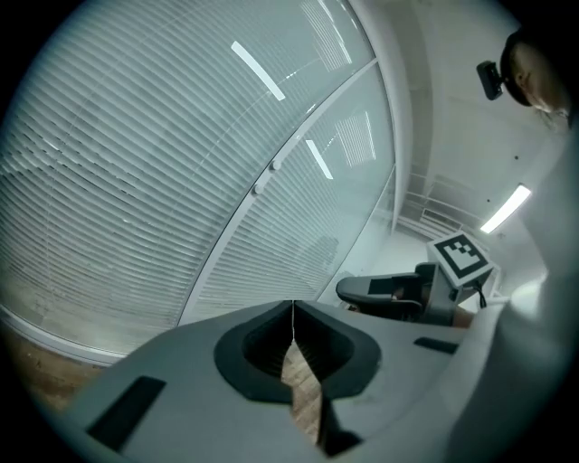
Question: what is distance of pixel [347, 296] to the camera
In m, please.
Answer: roughly 0.150 m

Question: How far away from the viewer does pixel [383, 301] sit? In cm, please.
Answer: roughly 11.9 cm

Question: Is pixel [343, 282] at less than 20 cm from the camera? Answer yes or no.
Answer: yes

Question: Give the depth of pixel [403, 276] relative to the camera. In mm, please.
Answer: roughly 120 mm

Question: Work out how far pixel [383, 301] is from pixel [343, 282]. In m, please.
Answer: roughly 0.055 m

